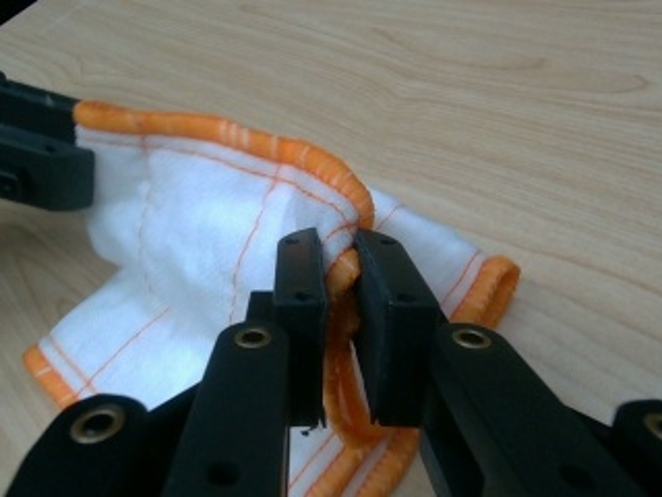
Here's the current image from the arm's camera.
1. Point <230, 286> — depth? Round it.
approximately 11 centimetres
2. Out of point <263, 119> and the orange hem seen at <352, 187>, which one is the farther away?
point <263, 119>
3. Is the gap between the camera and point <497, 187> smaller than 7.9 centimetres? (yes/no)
no
